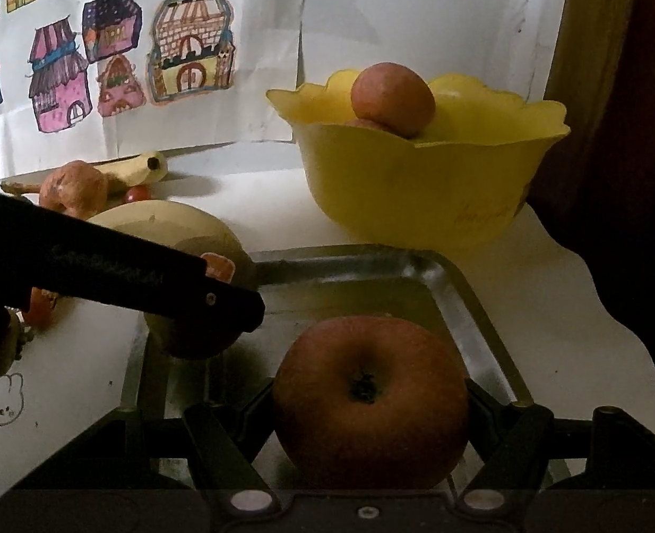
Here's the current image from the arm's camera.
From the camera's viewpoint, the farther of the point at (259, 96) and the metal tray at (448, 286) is the point at (259, 96).
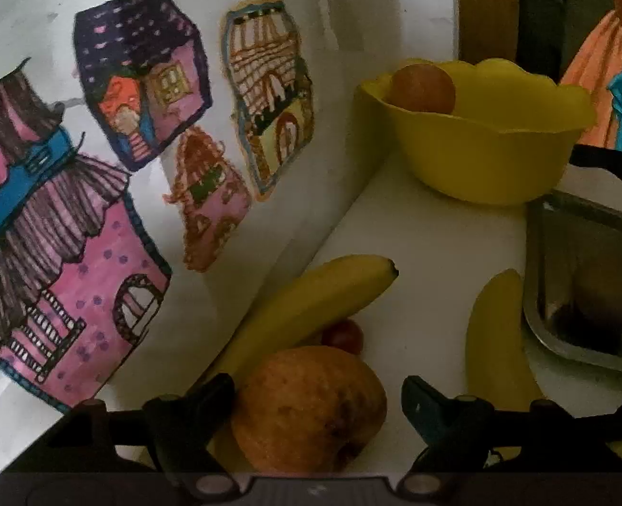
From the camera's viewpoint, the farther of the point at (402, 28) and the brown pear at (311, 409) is the point at (402, 28).
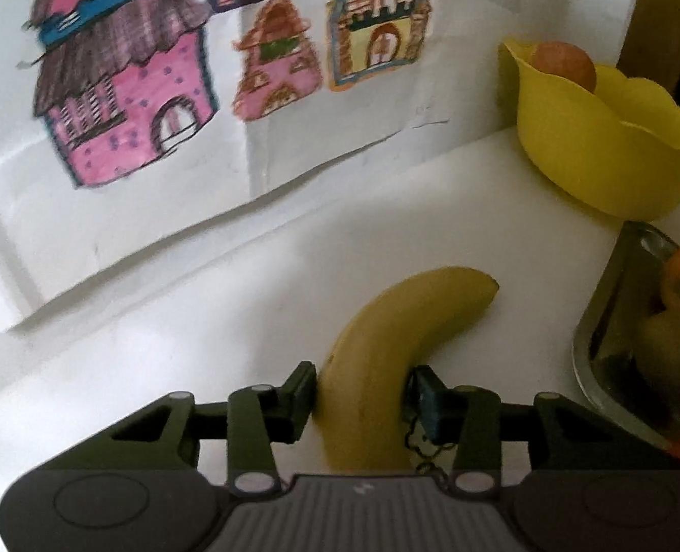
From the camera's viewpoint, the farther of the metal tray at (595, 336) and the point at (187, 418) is the metal tray at (595, 336).
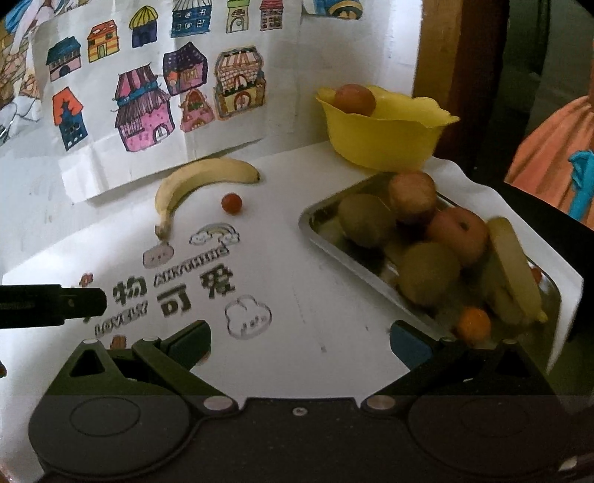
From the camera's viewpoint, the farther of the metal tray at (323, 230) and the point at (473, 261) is the metal tray at (323, 230).
